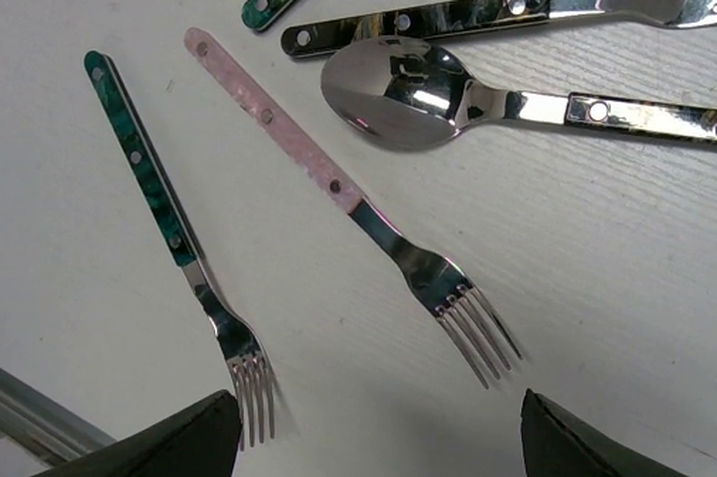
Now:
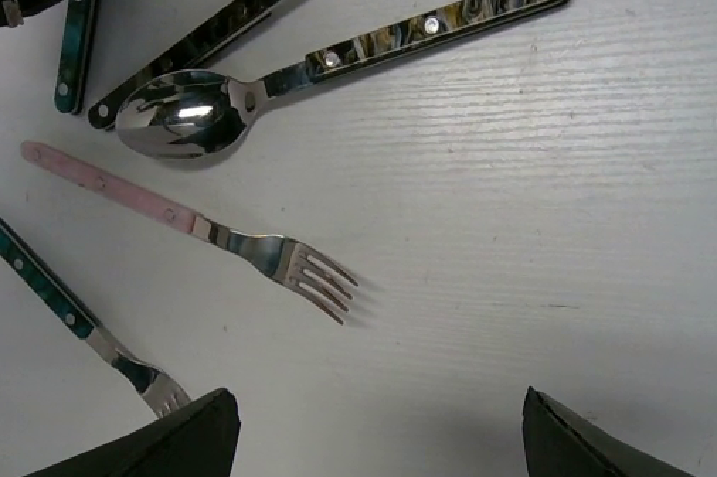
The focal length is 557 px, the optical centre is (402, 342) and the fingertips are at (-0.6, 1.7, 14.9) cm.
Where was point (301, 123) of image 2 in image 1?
[520, 153]
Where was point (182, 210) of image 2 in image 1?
[350, 185]
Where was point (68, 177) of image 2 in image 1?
[232, 92]
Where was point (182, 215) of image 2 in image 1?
[349, 192]
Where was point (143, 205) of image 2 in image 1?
[309, 162]
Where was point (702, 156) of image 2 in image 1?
out of view
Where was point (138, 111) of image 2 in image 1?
[360, 71]
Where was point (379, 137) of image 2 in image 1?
[602, 208]
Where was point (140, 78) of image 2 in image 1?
[366, 24]
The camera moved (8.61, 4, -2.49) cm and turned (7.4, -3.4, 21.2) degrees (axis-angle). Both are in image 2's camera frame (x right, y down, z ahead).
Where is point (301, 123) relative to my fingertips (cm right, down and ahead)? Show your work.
In image 1: (520, 153)
Lens distortion: small
With the camera's turn undone = (520, 153) rotated by (-7.4, 3.4, -21.2) degrees = (487, 193)
Disparity in x = 487 - 301 = 186 px
Pixels from centre = 487 - 402 = 85 px
Depth = (focal length * move right - pixels from centre * move ahead) / disparity = (557 * 8.61 - 85 * (-2.49)) / 186 = (4795.77 - (-211.65)) / 186 = 5007.42 / 186 = 26.9 cm
Right of the camera ~ -5.0 cm
Down from the camera ~ -10.7 cm
From the fingertips = (right, down, depth) - fingertips = (-5.0, -10.7, 26.9) - (-0.6, 1.7, 14.9) = (-4.4, -12.4, 12.0) cm
Between the fingers? no
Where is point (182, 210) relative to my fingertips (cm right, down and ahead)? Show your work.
In image 1: (350, 185)
Lens distortion: small
With the camera's turn undone = (350, 185) rotated by (-7.4, 3.4, -21.2) degrees = (345, 282)
Disparity in x = 345 - 182 = 163 px
Pixels from centre = 345 - 402 = -57 px
Depth = (focal length * move right - pixels from centre * move ahead) / disparity = (557 * 8.61 - (-57) * (-2.49)) / 163 = (4795.77 - 141.93) / 163 = 4653.84 / 163 = 28.6 cm
Right of the camera ~ -11.4 cm
Down from the camera ~ -6.9 cm
From the fingertips = (right, down, depth) - fingertips = (-11.4, -6.9, 28.6) - (-0.6, 1.7, 14.9) = (-10.8, -8.6, 13.7) cm
Between the fingers? no
